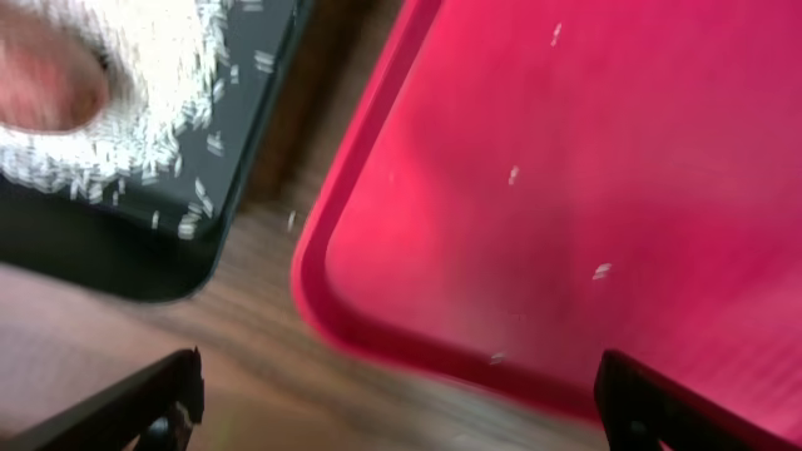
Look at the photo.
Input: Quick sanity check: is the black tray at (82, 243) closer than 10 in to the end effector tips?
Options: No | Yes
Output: Yes
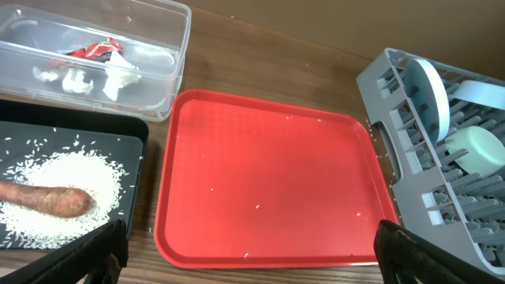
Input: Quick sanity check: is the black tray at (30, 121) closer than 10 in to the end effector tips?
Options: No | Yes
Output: No
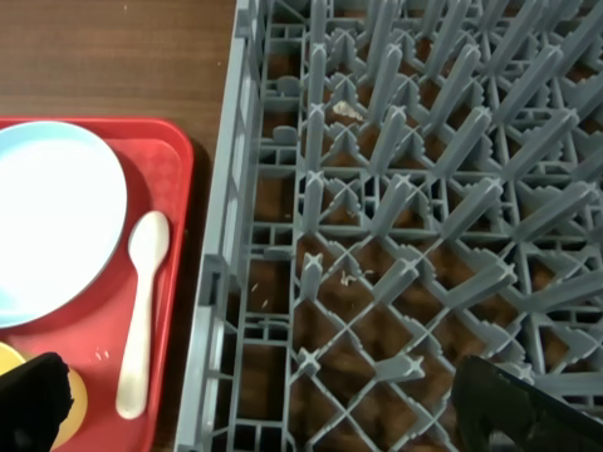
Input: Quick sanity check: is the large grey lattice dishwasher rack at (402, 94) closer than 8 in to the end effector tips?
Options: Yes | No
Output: No
